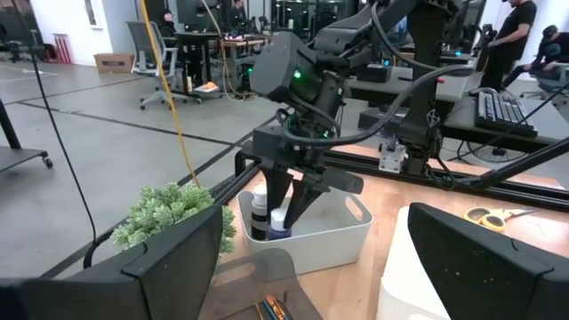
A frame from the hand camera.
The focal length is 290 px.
<question>Does the photo show a wall?</question>
<answer>Yes.</answer>
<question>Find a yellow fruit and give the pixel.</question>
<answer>Yellow fruit not visible.</answer>
<question>Depth of pixel (x=396, y=297) from the viewer in feet?</question>
<answer>1.0</answer>
